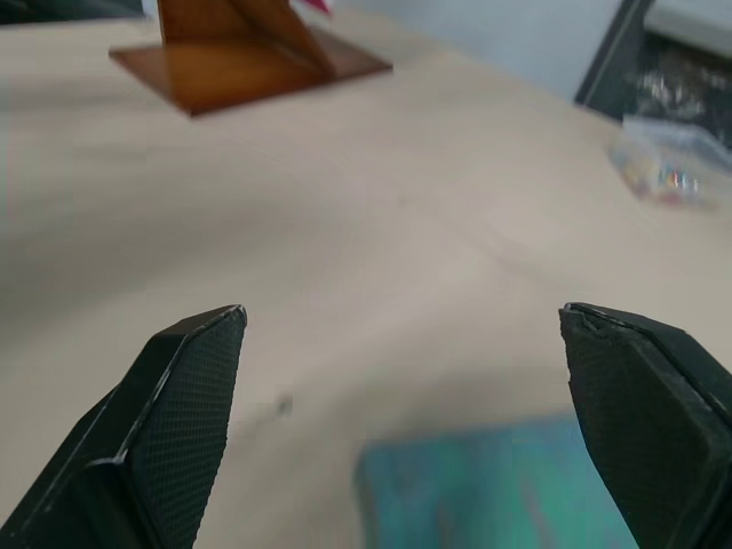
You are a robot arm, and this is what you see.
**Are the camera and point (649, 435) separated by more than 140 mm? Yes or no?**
No

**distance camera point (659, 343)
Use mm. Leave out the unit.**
72

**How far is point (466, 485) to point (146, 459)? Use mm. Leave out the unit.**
152

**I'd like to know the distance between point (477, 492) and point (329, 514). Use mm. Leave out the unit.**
59

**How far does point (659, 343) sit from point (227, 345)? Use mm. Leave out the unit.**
78

